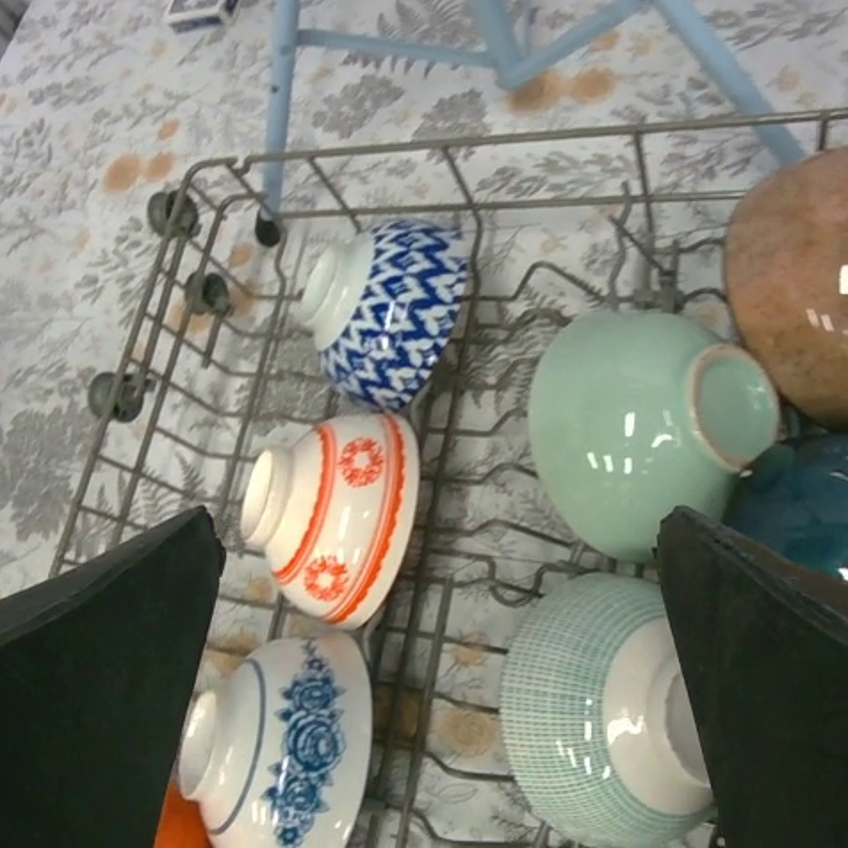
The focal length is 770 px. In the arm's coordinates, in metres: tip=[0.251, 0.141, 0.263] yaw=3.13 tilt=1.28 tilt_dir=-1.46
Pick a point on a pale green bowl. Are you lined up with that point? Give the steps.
Pale green bowl: pixel (651, 398)
Spot straight below the gripper: (599, 629)
Offset right in the picture: about 0.029 m
Offset up in the picture: about 0.088 m
Picture right, in the arm's axes = (cos(yaw), sin(yaw)) = (cos(3.13), sin(3.13)) = (-1.000, 0.012)
Picture up, in the arm's axes = (-sin(yaw), cos(yaw)) = (-0.012, -1.000)
Move = offset right * picture right + offset up * picture up = 0.029 * (-1.000, 0.012) + 0.088 * (-0.012, -1.000) = (-0.030, -0.088) m
Goal = tip + move = (0.251, 0.141) + (-0.030, -0.088) = (0.221, 0.053) m
Length of the move = sqrt((-0.030)^2 + (-0.088)^2) = 0.093 m
Lined up (within 0.02 m)? 0.093 >= 0.02, so no
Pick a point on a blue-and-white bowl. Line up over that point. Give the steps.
Blue-and-white bowl: pixel (387, 282)
Spot straight below the gripper: (599, 629)
Offset right in the picture: about -0.092 m
Offset up in the picture: about 0.173 m
Picture right, in the arm's axes = (cos(yaw), sin(yaw)) = (cos(3.13), sin(3.13)) = (-1.000, 0.012)
Picture up, in the arm's axes = (-sin(yaw), cos(yaw)) = (-0.012, -1.000)
Move = offset right * picture right + offset up * picture up = -0.092 * (-1.000, 0.012) + 0.173 * (-0.012, -1.000) = (0.090, -0.174) m
Goal = tip + move = (0.251, 0.141) + (0.090, -0.174) = (0.341, -0.033) m
Length of the move = sqrt(0.090^2 + (-0.174)^2) = 0.196 m
Lined up before moving (within 0.02 m)? 0.196 >= 0.02, so no
